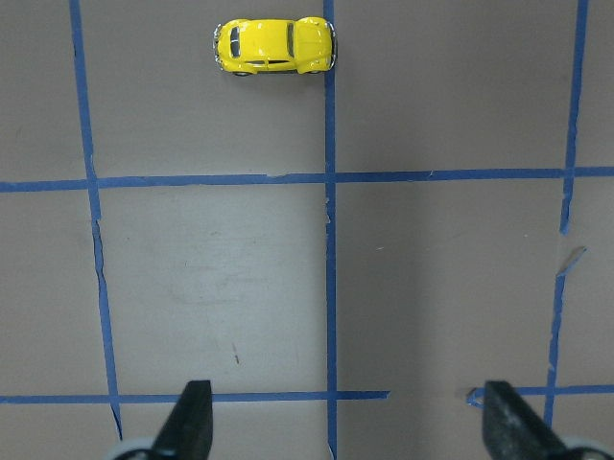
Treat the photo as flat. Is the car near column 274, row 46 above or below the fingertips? above
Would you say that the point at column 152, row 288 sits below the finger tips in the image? no
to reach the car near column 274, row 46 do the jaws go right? no
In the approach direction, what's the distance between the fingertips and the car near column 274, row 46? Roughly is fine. 26 cm
